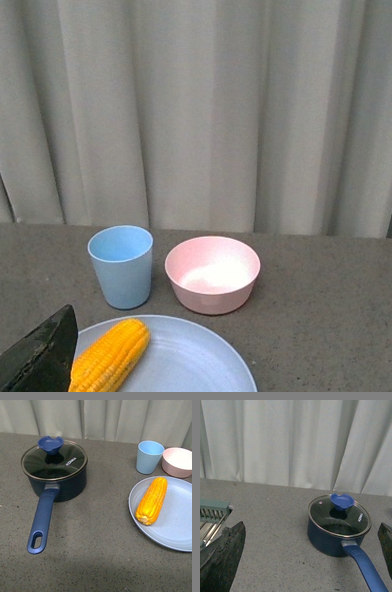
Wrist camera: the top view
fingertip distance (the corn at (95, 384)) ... 0.322 m.
